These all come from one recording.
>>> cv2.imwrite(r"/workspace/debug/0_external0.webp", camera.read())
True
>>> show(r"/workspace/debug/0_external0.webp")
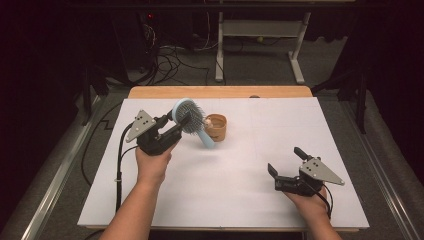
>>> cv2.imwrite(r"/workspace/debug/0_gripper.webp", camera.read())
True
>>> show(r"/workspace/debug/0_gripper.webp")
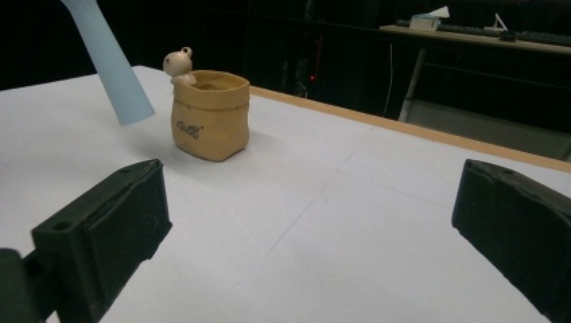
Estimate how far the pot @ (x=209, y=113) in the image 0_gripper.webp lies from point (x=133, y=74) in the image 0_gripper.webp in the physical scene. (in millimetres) 71
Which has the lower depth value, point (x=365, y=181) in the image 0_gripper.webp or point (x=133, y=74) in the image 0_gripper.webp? point (x=133, y=74) in the image 0_gripper.webp
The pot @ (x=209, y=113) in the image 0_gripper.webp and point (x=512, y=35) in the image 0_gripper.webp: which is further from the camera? point (x=512, y=35) in the image 0_gripper.webp
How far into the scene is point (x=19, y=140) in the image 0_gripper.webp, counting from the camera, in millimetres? 320
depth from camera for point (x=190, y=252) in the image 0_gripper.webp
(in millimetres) 201
